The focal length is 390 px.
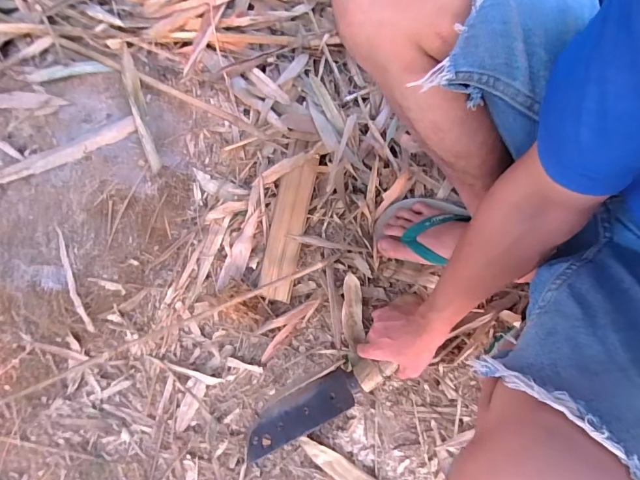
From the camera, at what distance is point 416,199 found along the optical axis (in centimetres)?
63.3

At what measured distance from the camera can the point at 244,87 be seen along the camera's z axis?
0.670 m

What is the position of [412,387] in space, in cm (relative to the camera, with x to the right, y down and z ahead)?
(14.8, 23.5, 62.3)

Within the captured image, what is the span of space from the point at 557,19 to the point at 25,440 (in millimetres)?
1064

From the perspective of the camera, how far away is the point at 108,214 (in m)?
0.654

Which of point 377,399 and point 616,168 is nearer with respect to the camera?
point 616,168

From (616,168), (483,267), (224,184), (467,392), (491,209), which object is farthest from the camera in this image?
(224,184)

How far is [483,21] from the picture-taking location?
0.921 feet

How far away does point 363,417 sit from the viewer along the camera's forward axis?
2.066 feet

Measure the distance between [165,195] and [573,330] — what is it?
0.601 metres

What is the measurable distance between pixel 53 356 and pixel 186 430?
0.298 metres

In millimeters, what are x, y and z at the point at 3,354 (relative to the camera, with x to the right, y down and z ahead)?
(-627, 227, 770)

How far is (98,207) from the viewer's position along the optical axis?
2.143 feet

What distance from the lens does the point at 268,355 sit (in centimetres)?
66.7

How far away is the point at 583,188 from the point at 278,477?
63.3 centimetres

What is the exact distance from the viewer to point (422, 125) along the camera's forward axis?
0.359 m

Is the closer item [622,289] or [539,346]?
[539,346]

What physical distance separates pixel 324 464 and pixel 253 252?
366 mm

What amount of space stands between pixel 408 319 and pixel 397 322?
1.7 centimetres

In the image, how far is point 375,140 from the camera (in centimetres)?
62.6

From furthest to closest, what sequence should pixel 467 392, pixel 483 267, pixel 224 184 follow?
pixel 224 184
pixel 467 392
pixel 483 267

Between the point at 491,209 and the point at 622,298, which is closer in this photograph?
the point at 622,298

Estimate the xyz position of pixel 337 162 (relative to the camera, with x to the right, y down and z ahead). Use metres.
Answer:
(0.027, -0.123, 0.616)
